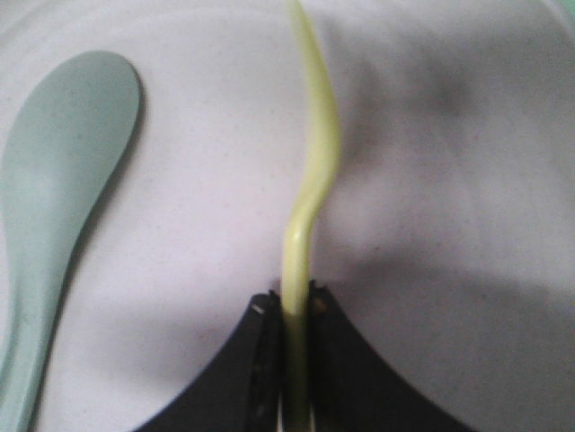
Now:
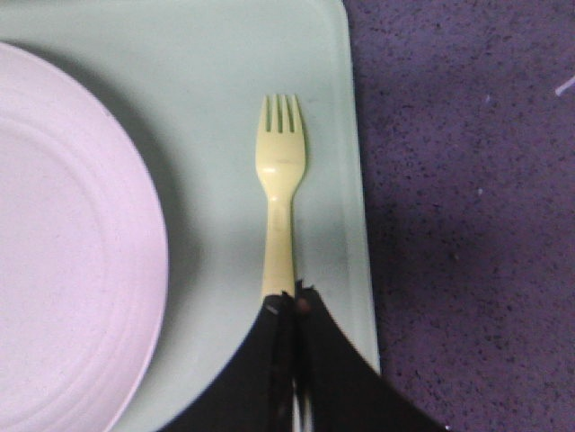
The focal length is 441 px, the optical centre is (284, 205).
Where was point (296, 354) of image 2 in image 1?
on the gripper
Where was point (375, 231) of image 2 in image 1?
out of view
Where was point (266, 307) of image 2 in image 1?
on the gripper
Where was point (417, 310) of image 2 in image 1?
out of view
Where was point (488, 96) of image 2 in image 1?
out of view
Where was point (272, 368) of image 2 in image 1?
on the gripper
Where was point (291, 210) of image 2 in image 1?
out of view
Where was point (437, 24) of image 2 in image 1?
out of view
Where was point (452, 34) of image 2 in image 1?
out of view
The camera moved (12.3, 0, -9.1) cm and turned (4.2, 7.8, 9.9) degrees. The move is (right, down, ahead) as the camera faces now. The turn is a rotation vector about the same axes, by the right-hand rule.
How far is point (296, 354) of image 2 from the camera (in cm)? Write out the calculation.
Match in image 1: it moves with the camera, so can't triangulate
Depth by eye ≈ 9.8 cm
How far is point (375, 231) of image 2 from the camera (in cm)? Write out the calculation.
Match in image 1: out of view, so can't triangulate
Depth by eye ≈ 23.0 cm
